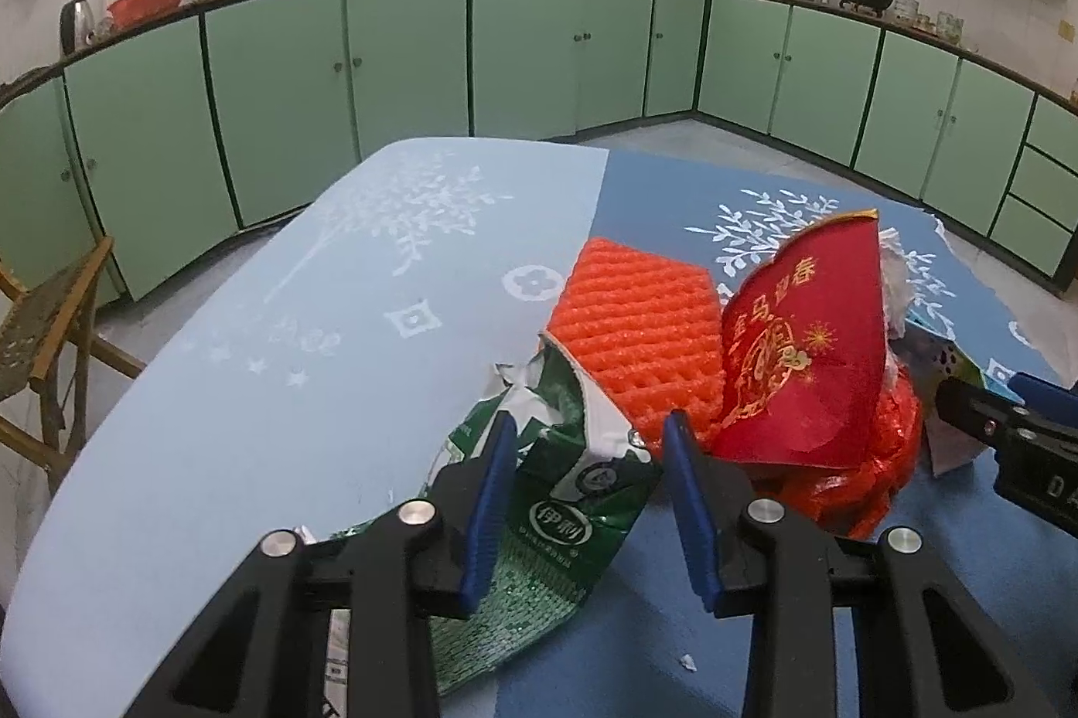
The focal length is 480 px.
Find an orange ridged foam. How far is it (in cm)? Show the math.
Position in the image: (640, 327)
Endpoints: (549, 322), (723, 373)
Span in the image = sqrt((723 - 549)^2 + (373 - 322)^2) = 181 px
Actual span: about 6.5 cm
Distance = focal length * actual span / span in the image = 480 * 6.5 / 181 = 17.2 cm
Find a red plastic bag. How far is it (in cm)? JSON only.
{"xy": [868, 470], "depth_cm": 12.5}
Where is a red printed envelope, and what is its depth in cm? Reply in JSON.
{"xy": [806, 362], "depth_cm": 13.0}
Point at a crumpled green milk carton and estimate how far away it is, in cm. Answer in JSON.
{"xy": [559, 516], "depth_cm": 11.1}
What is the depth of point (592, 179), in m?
0.368
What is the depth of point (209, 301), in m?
0.224
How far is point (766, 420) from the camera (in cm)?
13.0
